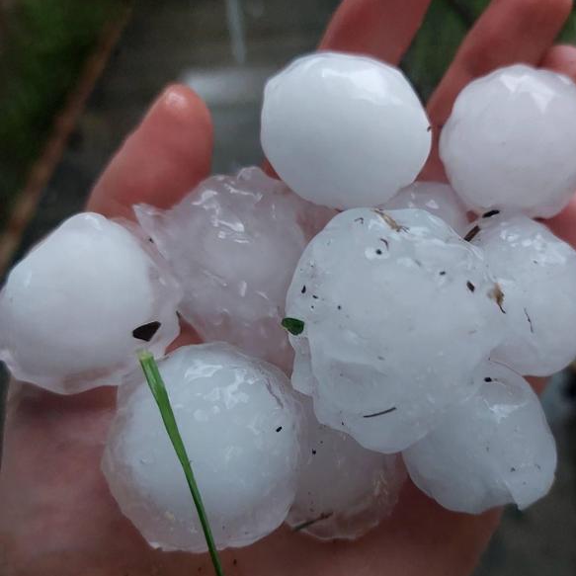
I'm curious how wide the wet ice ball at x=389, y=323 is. 4 cm
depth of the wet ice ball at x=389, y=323 18 cm
